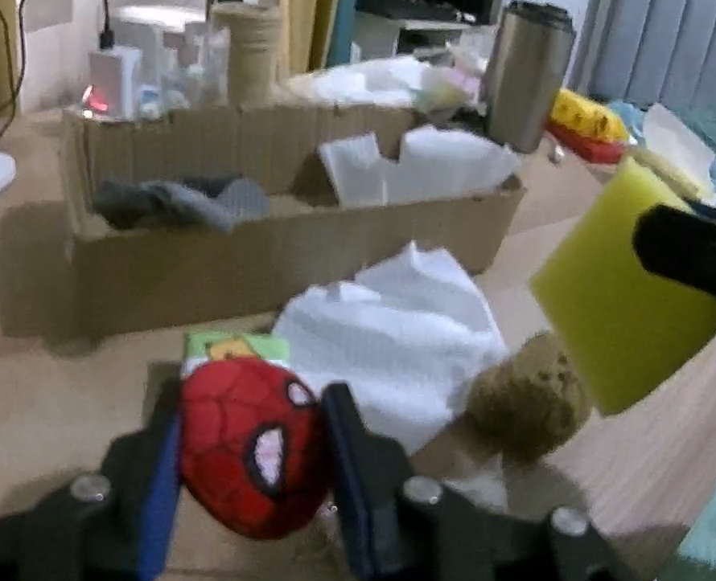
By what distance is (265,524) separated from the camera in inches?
3.78

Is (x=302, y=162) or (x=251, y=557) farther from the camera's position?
(x=302, y=162)

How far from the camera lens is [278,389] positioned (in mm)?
112

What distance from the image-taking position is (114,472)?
0.254ft

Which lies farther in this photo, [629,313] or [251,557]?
[251,557]

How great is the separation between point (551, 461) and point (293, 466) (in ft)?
0.573

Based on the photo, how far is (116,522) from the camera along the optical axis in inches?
2.66

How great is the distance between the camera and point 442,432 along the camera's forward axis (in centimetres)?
22.6

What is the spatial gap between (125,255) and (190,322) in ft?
0.195

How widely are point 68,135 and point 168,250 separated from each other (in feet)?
0.381

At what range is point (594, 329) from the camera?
0.474ft

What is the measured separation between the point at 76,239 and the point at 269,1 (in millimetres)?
1073

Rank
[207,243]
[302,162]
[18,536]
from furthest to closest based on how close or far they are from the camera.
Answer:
[302,162]
[207,243]
[18,536]

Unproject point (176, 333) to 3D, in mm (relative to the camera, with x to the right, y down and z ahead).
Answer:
(-91, 22, 236)

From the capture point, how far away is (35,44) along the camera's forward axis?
1.783 metres

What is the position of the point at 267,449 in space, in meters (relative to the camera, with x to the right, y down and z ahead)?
(-0.018, 0.034, 0.100)

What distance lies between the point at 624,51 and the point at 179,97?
216.4 cm

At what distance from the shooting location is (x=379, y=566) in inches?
2.71

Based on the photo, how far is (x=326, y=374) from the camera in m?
0.232

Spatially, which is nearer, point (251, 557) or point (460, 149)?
point (251, 557)

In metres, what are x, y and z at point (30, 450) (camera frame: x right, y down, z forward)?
(-0.132, 0.069, 0.164)

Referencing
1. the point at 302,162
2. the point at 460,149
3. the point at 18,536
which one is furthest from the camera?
the point at 302,162
